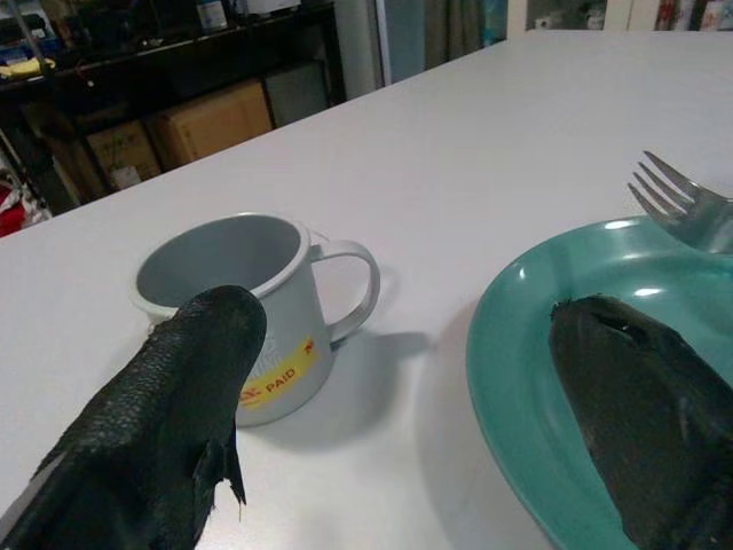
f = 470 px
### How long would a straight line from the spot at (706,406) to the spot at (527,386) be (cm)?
The distance is about 16.0 centimeters.

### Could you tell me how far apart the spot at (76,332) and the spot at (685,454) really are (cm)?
My estimate is 34.3 centimeters.

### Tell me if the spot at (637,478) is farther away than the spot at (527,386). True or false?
false

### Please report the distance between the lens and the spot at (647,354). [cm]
7.2 centimeters, roughly.

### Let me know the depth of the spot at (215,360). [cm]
Estimated at 7.7 centimeters.

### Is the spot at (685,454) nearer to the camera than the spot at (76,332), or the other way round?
Pretty sure it's the spot at (685,454).

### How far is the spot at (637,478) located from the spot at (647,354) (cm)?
I get 2.0 centimeters.

